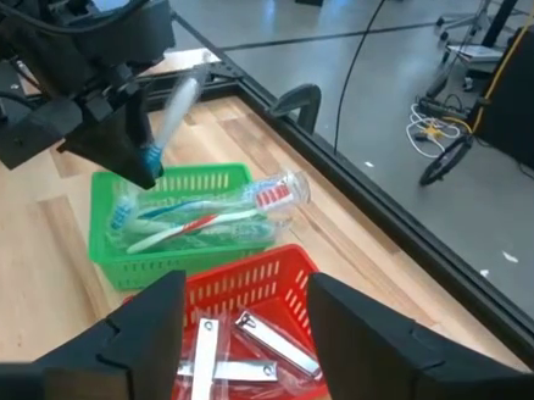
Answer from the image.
Quick one: fingertip distance to the red plastic basket @ <251, 283>, in inches? Return JSON.
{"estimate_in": 8.7}
